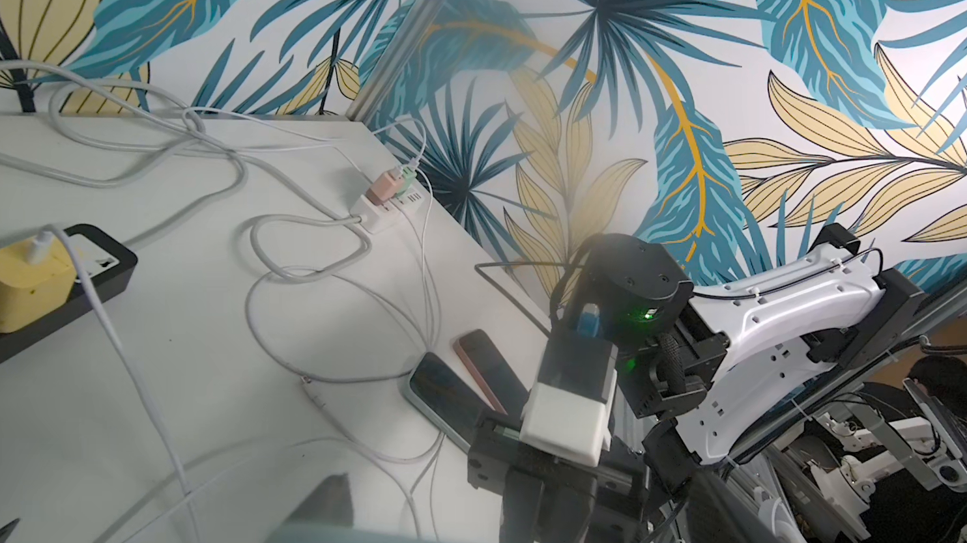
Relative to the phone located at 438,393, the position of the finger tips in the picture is lower.
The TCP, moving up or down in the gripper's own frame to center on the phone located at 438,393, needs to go 29.0 centimetres down.
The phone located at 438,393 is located 44.2 centimetres from the end effector's fingertips.
